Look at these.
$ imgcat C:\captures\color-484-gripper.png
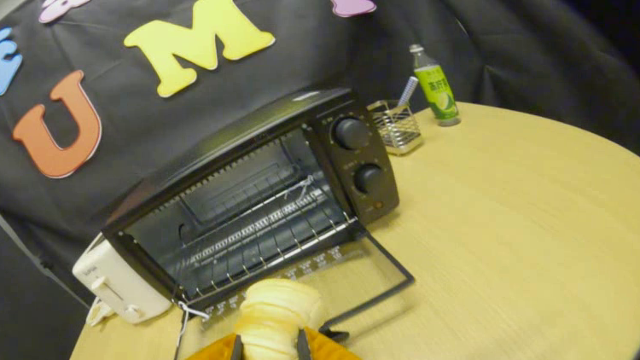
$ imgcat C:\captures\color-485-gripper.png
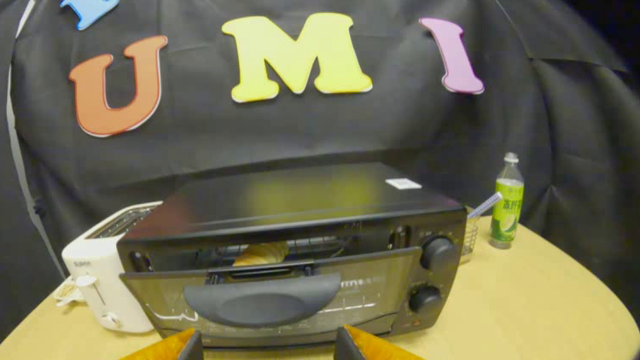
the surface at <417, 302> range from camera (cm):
23.7
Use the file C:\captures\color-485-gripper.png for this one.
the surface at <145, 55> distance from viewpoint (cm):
54.3
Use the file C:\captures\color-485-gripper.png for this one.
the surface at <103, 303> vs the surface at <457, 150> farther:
surface at <457, 150>
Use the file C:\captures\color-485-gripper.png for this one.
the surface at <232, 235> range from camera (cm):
20.3
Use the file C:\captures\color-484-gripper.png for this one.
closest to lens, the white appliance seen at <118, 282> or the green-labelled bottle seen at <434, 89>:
white appliance
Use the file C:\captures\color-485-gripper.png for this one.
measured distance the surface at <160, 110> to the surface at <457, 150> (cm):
79.0
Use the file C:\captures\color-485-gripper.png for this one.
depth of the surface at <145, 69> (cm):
54.8
